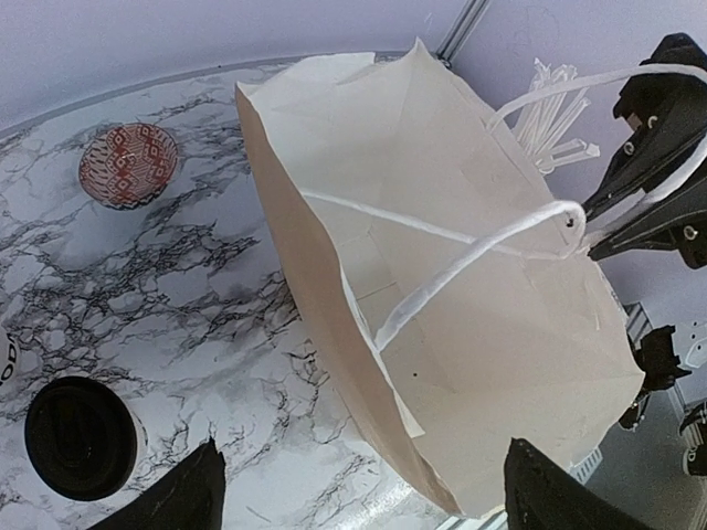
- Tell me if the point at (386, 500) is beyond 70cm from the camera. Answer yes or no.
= no
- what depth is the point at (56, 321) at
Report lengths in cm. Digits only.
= 30.0
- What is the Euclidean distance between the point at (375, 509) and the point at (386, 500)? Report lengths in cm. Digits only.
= 1.5
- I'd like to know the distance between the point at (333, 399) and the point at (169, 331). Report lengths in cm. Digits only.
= 18.1
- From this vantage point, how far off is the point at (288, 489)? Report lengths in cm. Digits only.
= 31.5
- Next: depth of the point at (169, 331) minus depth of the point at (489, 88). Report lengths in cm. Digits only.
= -41.1
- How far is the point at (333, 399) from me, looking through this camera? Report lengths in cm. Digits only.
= 36.7
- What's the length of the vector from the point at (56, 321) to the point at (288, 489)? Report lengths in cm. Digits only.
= 29.6
